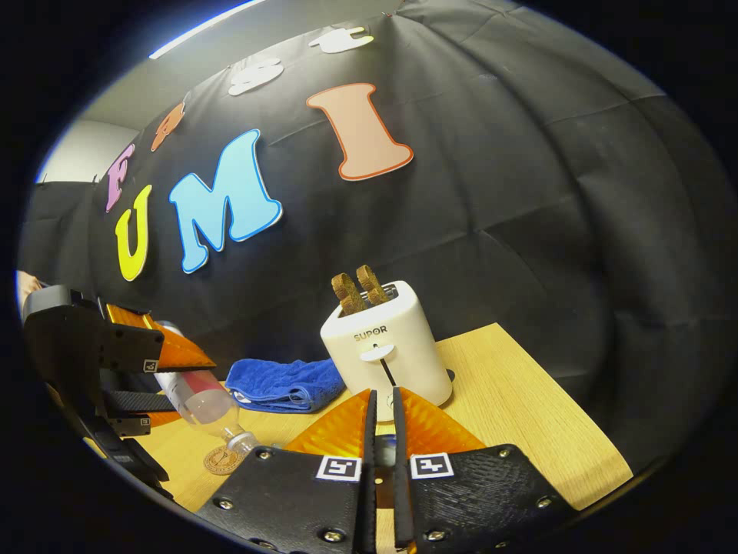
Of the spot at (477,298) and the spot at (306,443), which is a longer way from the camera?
spot at (477,298)
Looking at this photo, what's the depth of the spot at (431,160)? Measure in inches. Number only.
17.5
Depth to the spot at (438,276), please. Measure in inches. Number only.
18.5
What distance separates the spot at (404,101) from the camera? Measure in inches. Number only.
17.1
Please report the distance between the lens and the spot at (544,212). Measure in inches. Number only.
14.3
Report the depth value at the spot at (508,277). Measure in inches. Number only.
16.7
